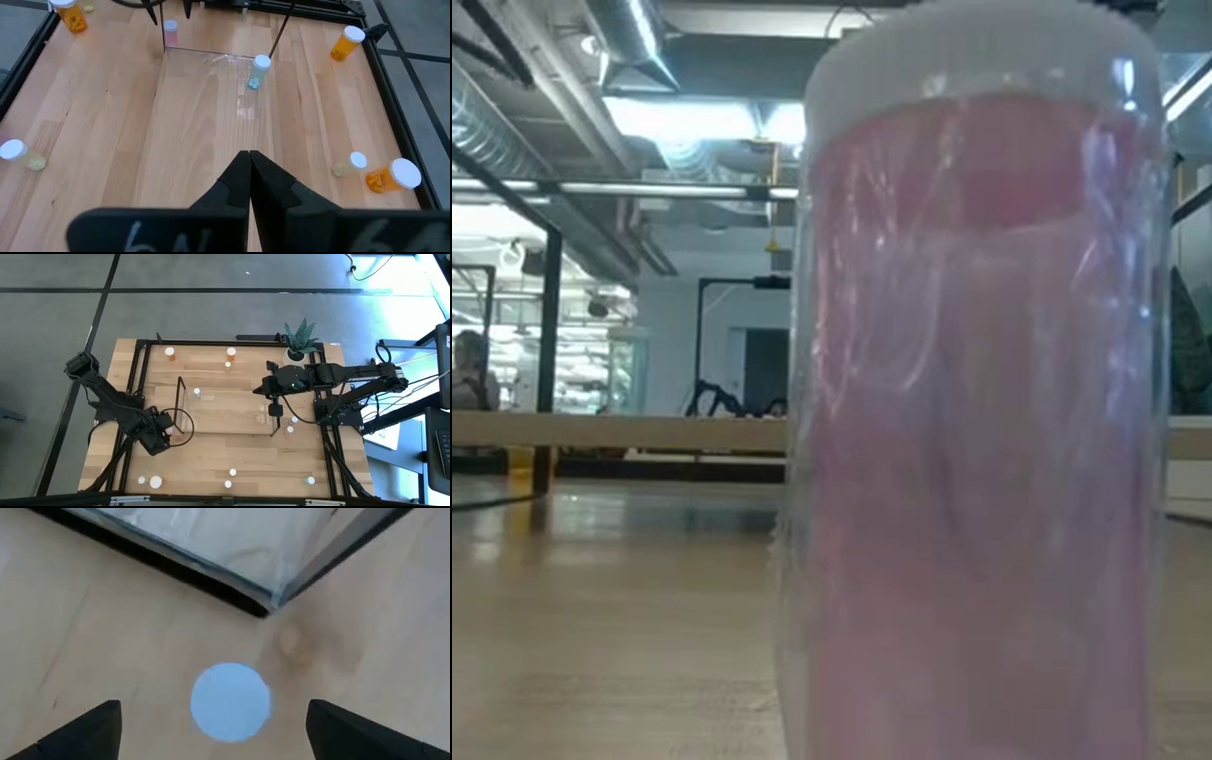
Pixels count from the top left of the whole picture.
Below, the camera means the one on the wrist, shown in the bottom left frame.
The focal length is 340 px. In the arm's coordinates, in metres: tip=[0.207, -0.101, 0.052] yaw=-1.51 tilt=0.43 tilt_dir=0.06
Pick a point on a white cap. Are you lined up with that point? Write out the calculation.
White cap: pixel (230, 702)
Going straight down, the gripper lands at: (211, 717)
Gap right in the image ≈ 0.006 m
Gap up in the image ≈ 0.005 m
Image right, in the arm's axes = (cos(yaw), sin(yaw)) = (cos(-1.51), sin(-1.51)) = (0.061, -0.998)
Image up, in the arm's axes = (-sin(yaw), cos(yaw)) = (0.998, 0.061)
Move = gap right * image right + gap up * image up = 0.006 * (0.061, -0.998) + 0.005 * (0.998, 0.061) = (0.005, -0.006) m
Target = tip + move = (0.207, -0.101) + (0.005, -0.006) = (0.212, -0.107) m
Length of the move = sqrt(0.005^2 + (-0.006)^2) = 0.008 m
Lined up (within 0.02 m)? 0.008 < 0.02, so yes
